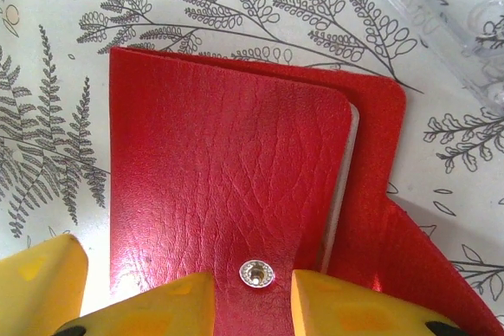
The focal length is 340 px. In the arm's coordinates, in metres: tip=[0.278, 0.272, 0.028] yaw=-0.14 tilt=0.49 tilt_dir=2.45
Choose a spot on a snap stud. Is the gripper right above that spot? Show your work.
Snap stud: at (257, 273)
Where the gripper would land: (257, 282)
Error right in the image ≈ 0.000 m
Error up in the image ≈ 0.003 m
Image right, in the arm's axes = (cos(yaw), sin(yaw)) = (cos(-0.14), sin(-0.14)) = (0.990, -0.140)
Image up, in the arm's axes = (-sin(yaw), cos(yaw)) = (0.140, 0.990)
Move = error right × image right + error up × image up = 0.000 × (0.990, -0.140) + 0.003 × (0.140, 0.990) = (0.000, 0.003) m
Goal = tip + move = (0.278, 0.272) + (0.000, 0.003) = (0.278, 0.275) m
Length of the move = √(0.000² + 0.003²) = 0.003 m
Lined up (within 0.02 m)? 0.003 < 0.02, so yes
